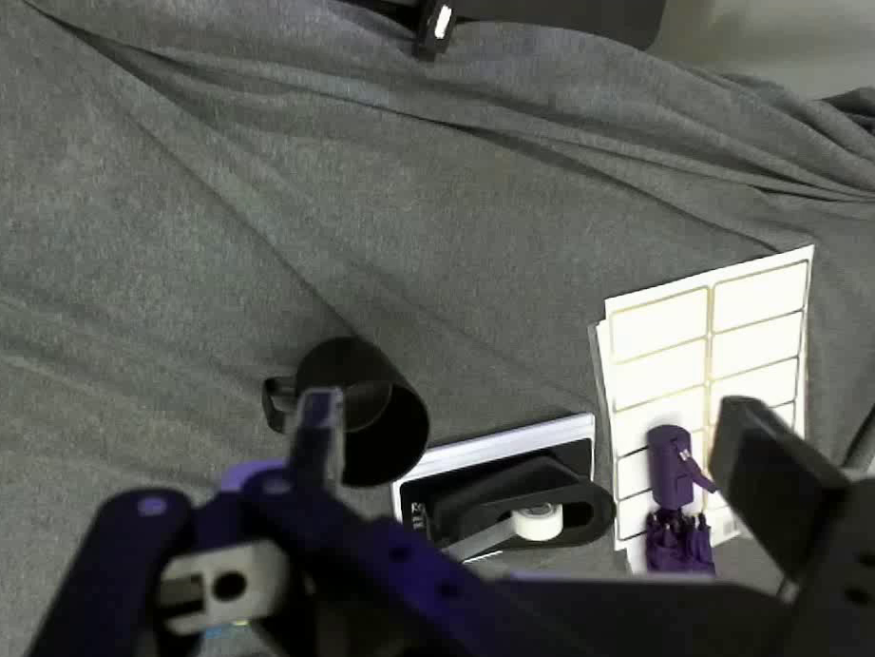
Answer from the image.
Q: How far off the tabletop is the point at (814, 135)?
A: 2.4 cm.
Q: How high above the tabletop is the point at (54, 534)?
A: 0.0 cm.
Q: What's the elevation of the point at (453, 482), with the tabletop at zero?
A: 1.6 cm.
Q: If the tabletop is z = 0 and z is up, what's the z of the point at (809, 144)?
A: 2.2 cm.
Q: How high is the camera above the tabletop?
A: 49.3 cm.
